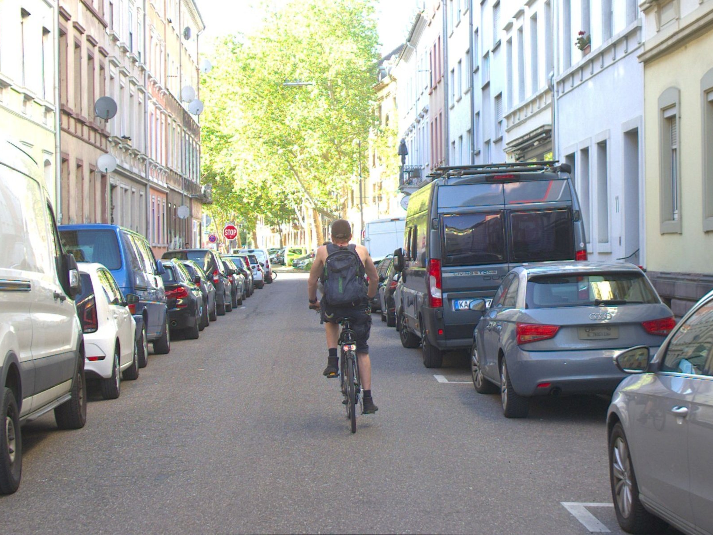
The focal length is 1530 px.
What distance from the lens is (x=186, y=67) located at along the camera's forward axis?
73.2 meters

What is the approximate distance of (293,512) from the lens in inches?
354

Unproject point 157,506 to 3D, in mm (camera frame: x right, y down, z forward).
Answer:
(-1212, 1443, 9268)

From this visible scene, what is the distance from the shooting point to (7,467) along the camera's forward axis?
31.3 ft

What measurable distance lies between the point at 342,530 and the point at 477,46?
1823 inches

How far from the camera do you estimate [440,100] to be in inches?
2744

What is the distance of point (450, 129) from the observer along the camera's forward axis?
6565 cm

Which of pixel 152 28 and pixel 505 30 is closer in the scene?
pixel 505 30

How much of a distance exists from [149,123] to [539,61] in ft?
71.1

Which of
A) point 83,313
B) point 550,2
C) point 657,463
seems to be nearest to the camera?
point 657,463

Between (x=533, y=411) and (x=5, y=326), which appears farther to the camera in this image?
(x=533, y=411)

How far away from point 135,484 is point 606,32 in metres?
21.2

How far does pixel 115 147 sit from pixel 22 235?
1465 inches

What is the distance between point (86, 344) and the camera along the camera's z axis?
43.6 feet

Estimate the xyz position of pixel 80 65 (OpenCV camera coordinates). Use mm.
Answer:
(-7348, -5344, 40624)

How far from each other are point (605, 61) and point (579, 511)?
21335 millimetres

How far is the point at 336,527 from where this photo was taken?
8.47m

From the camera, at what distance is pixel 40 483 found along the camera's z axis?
34.4 feet

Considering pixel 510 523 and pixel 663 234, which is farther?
pixel 663 234

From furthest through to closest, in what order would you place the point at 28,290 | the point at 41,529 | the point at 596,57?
the point at 596,57 → the point at 28,290 → the point at 41,529

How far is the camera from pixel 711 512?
660cm

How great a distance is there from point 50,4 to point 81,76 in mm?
4853

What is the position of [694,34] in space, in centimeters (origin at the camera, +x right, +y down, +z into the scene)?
(486, -332, 2198)
